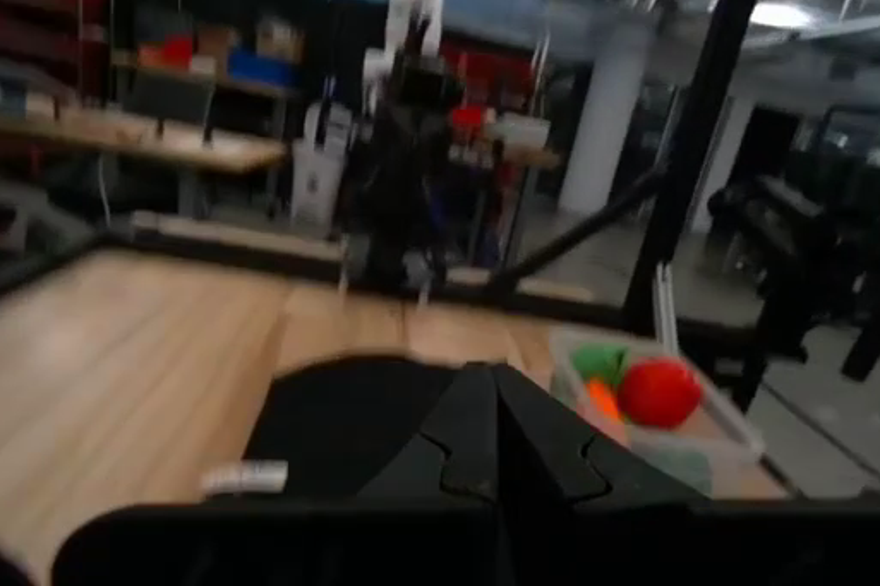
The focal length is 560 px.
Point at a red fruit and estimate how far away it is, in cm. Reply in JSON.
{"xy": [657, 389], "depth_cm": 43.4}
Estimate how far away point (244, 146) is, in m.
2.264
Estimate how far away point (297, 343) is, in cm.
56.8
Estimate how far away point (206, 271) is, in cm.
71.3
